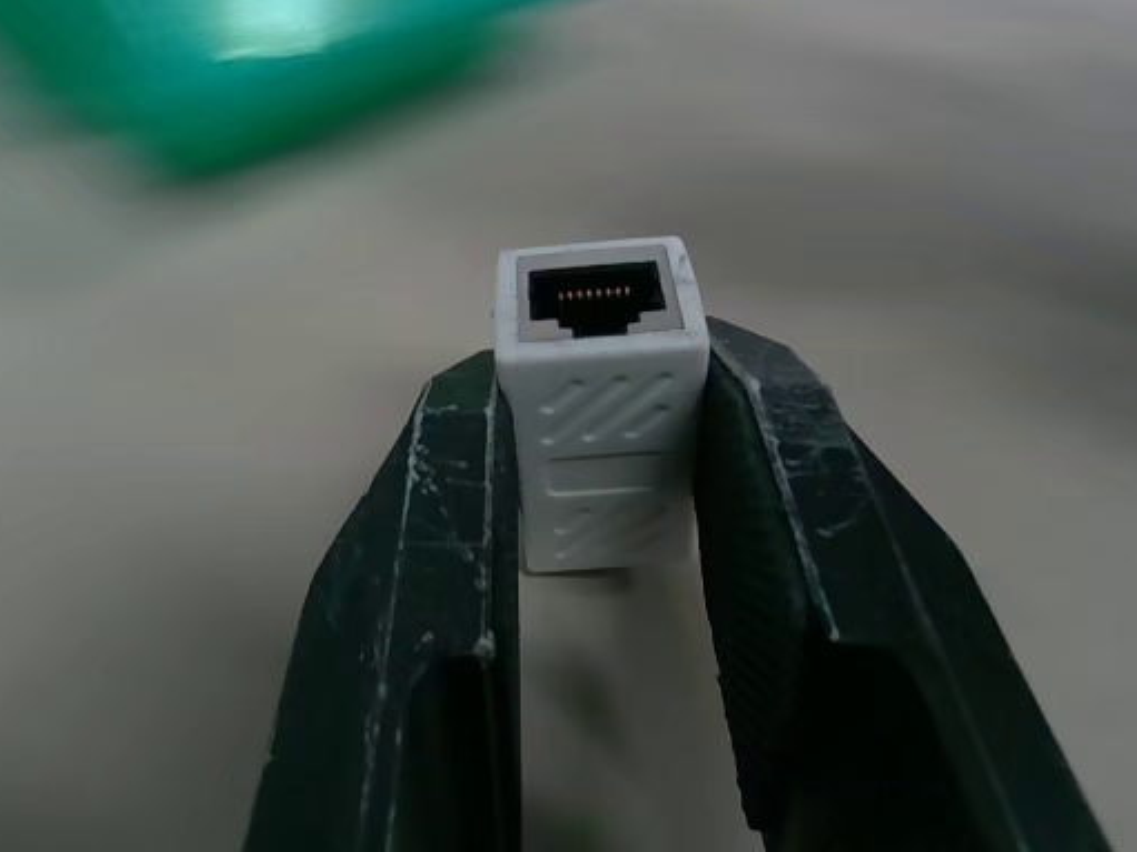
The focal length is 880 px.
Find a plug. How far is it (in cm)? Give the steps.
Pixel: (599, 323)
Endpoints: (591, 242), (623, 566)
Size in the image = √((623 - 591)² + (566 - 242)²) = 326 px
Actual size ≈ 3.6 cm
Distance from the camera = focal length × actual size / size in the image = 880 × 3.6 / 326 = 9.7 cm
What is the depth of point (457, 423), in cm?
7.5
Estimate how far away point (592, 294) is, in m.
0.091
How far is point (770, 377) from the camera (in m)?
0.077
